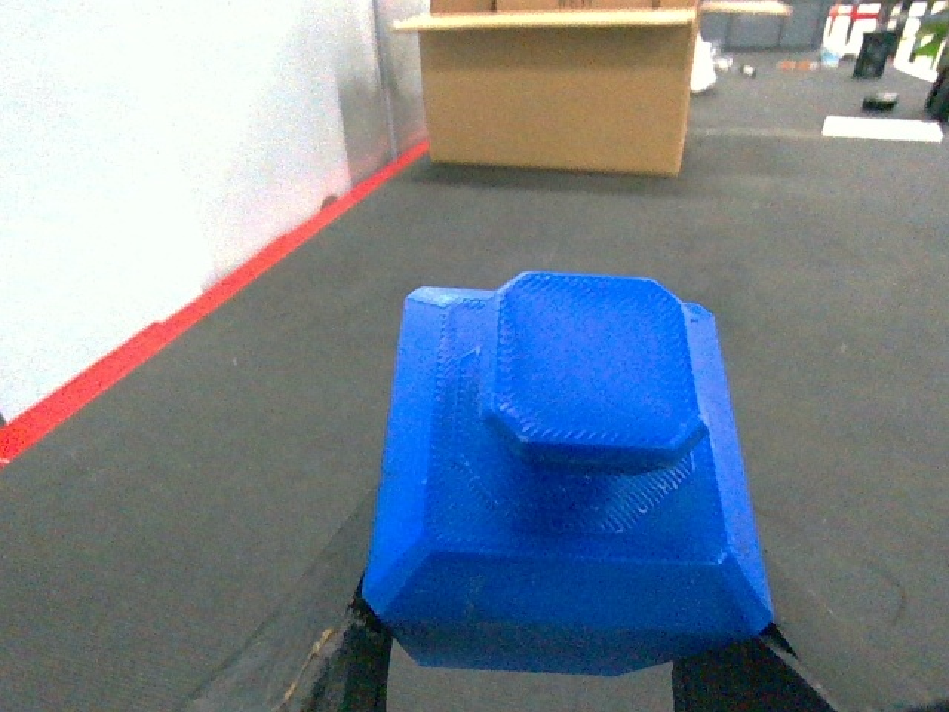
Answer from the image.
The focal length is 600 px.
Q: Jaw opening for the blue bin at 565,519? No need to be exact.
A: 4cm
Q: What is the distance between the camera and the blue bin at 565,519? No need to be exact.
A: 7cm
